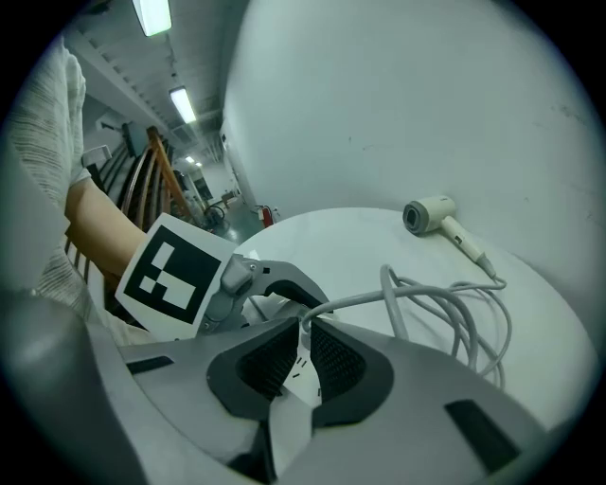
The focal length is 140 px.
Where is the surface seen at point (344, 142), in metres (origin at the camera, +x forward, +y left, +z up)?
(0.444, -0.153, 0.375)

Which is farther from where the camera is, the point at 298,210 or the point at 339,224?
the point at 298,210

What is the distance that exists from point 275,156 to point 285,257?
1.014 m

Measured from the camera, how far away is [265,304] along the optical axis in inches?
8.77

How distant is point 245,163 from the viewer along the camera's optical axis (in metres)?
1.953

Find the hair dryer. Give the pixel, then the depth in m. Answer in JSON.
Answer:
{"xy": [431, 213], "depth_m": 0.228}

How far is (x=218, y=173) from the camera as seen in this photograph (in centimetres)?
370.0

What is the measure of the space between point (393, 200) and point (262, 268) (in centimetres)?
44.4

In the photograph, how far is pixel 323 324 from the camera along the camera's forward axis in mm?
89

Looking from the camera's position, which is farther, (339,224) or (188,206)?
(188,206)

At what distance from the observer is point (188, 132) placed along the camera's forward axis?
2218 mm

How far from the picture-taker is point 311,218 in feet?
1.525

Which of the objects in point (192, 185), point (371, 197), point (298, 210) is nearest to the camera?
point (371, 197)

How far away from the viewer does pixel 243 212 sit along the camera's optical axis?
11.630 feet

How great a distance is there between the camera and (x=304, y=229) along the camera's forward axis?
418 mm

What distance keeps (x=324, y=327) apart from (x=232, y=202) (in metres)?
4.665

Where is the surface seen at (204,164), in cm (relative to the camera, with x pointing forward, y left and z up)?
(343.1, 292.9, 241.5)

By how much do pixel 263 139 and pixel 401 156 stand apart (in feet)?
3.835
